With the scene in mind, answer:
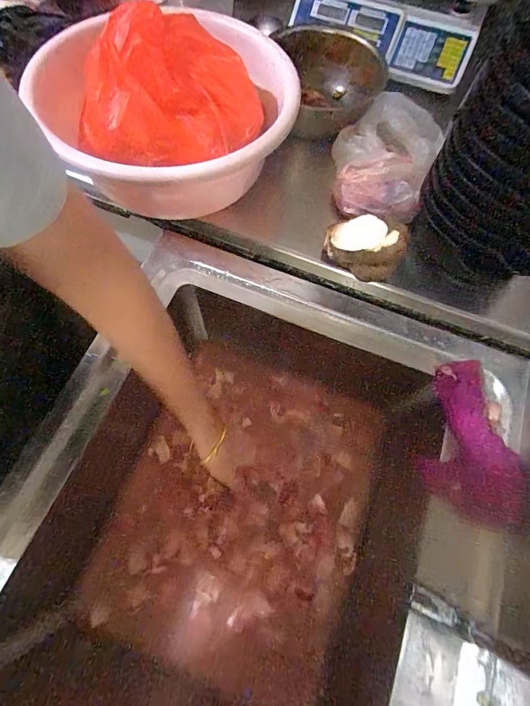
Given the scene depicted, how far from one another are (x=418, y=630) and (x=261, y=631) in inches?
10.48

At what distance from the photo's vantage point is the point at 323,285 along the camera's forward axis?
1.753 ft

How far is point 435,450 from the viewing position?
1.777 feet

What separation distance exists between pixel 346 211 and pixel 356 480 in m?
0.430

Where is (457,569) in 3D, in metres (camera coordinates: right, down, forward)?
(0.269, 0.303, 0.515)

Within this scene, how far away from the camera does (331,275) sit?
1.709ft

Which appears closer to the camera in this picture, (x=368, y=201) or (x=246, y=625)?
(x=368, y=201)

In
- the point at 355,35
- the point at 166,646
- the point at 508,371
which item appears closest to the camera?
the point at 508,371

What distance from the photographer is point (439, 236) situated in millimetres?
471

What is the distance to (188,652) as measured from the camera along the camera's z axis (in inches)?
21.22

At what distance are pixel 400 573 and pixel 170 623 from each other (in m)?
0.360

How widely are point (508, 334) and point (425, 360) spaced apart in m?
0.108

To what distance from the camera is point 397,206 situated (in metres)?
0.497

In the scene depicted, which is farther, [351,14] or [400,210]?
[351,14]

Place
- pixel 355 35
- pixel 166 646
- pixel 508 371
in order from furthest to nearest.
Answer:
1. pixel 355 35
2. pixel 166 646
3. pixel 508 371

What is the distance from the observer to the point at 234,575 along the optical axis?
595 mm

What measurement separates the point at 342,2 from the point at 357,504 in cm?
90.7

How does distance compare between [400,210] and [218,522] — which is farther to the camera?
[218,522]

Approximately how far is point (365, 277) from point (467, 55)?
456 millimetres

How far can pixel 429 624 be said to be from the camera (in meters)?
0.393

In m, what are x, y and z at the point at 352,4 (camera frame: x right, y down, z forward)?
(0.160, -0.640, 0.647)

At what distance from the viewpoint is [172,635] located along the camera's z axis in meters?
0.550

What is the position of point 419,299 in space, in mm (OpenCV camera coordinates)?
(215, -76, 504)
